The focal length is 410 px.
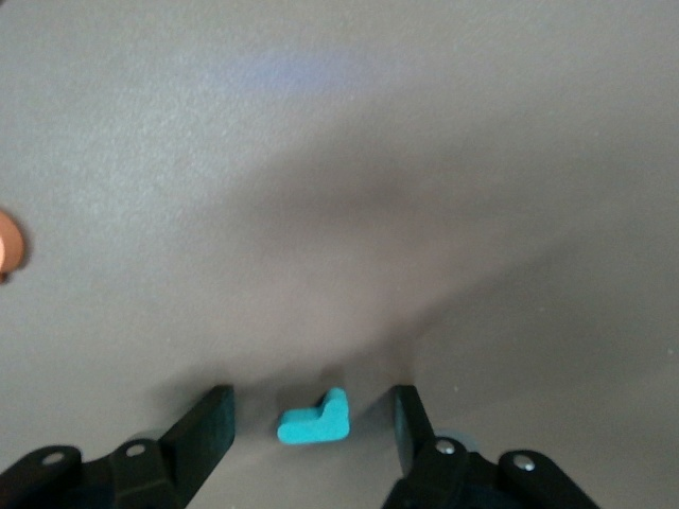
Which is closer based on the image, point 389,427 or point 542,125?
point 542,125

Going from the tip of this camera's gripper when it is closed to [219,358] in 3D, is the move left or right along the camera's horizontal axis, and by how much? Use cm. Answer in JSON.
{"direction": "left", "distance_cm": 3.3}

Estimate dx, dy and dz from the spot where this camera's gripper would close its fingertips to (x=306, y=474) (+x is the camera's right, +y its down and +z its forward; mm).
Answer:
(-3, 24, -8)

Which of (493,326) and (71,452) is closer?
(71,452)

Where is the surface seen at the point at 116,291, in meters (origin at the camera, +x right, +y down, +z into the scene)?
(-0.077, 0.012, 0.138)

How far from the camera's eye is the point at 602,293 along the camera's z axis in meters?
0.145

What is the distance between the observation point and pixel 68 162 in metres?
0.129

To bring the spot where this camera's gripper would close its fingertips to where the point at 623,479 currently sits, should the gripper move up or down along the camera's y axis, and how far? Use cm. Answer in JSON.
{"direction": "down", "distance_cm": 2.9}

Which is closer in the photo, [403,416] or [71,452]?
[71,452]

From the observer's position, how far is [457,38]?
12.6cm

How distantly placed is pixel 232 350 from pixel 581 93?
0.474 feet

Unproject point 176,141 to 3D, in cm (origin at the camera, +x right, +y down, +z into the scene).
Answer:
(-5.2, -3.6, 12.9)

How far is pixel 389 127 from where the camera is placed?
0.429 feet

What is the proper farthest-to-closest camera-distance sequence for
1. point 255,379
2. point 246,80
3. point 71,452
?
point 255,379, point 246,80, point 71,452

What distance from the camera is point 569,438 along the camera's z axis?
15.7cm

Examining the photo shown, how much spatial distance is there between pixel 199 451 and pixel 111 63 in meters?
0.121

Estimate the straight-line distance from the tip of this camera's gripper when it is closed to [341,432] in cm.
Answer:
2.3

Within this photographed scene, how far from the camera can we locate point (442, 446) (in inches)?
4.35

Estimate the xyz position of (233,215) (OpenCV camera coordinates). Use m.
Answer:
(-0.036, -0.013, 0.135)

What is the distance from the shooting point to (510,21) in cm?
12.6

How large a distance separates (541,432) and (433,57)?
14.1 centimetres

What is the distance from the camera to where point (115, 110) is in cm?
12.7

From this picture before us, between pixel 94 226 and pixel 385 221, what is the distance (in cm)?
9.6

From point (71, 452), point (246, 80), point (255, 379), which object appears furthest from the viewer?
point (255, 379)

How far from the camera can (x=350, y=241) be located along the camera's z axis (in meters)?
0.138

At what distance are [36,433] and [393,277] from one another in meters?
0.141

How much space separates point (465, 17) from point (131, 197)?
0.120 metres
